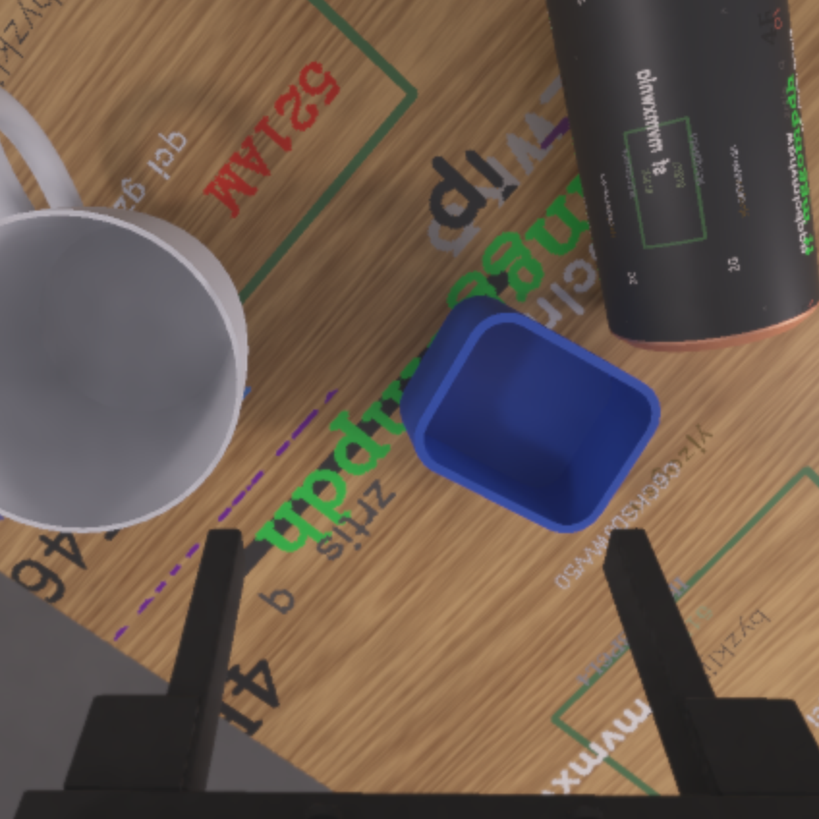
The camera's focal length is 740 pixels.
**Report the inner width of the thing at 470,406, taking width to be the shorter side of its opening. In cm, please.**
5.5

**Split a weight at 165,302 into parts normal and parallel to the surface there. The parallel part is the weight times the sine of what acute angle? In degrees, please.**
0

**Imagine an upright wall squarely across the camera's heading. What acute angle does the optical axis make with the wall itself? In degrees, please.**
20

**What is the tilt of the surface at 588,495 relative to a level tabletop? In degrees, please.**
90

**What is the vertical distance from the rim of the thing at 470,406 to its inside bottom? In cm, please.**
3.3

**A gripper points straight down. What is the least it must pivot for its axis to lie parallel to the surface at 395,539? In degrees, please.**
90

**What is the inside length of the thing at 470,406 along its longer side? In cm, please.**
7.0

